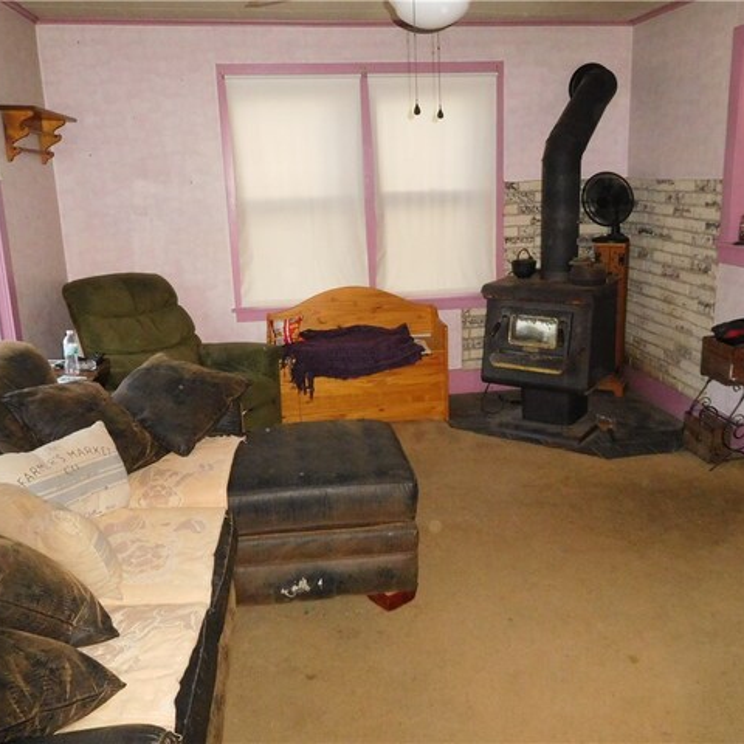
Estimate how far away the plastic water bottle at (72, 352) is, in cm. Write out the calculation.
Opposite edges: (70, 329), (74, 375)
Real size: about 22.9 cm
Size in the image = sqrt((74 - 70)^2 + (375 - 329)^2) = 46 px
Focal length: about 740 px
Distance from the camera = focal length * real size / size in the image = 740 * 22.9 / 46 = 368.4 cm
